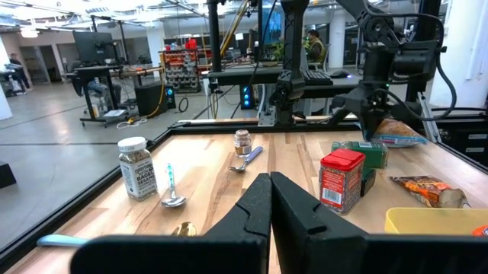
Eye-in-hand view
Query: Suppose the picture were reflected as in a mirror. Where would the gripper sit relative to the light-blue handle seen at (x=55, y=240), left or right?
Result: Left.
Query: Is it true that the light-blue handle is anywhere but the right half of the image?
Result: Yes.
